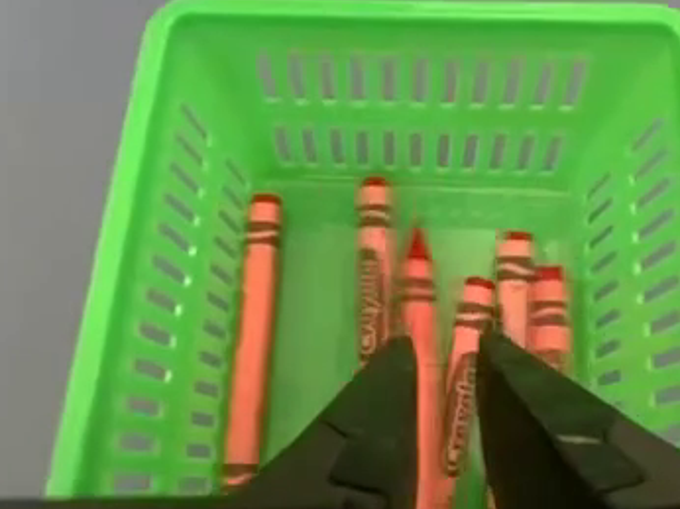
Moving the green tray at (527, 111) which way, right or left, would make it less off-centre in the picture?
Left
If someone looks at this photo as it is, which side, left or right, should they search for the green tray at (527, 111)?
Right
